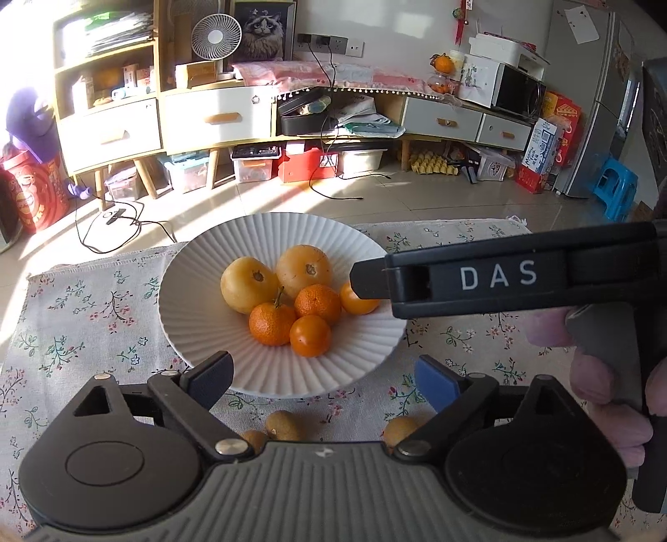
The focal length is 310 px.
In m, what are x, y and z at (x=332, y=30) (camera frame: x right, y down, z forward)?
(0.036, -1.063, 0.971)

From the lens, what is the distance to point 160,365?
215mm

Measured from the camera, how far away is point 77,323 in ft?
0.74

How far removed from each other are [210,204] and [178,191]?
17.5 cm

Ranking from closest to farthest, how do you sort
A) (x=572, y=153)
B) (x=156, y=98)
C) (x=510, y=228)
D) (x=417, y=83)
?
(x=510, y=228)
(x=156, y=98)
(x=417, y=83)
(x=572, y=153)

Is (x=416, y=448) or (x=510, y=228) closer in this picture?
(x=416, y=448)

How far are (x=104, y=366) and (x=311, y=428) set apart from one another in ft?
0.58

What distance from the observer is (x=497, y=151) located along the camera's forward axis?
139.1 cm

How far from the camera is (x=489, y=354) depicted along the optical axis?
25.8cm

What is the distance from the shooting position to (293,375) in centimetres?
20.2

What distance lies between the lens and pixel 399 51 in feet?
3.63

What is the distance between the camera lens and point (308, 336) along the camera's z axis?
21.0 centimetres

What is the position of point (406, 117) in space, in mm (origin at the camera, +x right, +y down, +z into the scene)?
(334, -677, 1092)

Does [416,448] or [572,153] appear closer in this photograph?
[416,448]

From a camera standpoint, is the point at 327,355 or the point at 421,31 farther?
the point at 421,31

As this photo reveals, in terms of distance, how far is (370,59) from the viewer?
1118mm

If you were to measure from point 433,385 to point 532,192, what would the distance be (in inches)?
74.61

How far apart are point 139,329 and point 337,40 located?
1332 millimetres

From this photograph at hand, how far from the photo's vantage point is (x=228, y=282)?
9.45 inches

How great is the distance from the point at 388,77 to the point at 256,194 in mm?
705

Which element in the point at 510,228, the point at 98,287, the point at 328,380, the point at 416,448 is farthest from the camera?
the point at 510,228

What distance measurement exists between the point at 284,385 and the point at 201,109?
0.97m

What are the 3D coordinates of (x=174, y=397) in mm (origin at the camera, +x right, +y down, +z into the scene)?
(-43, 32, 78)
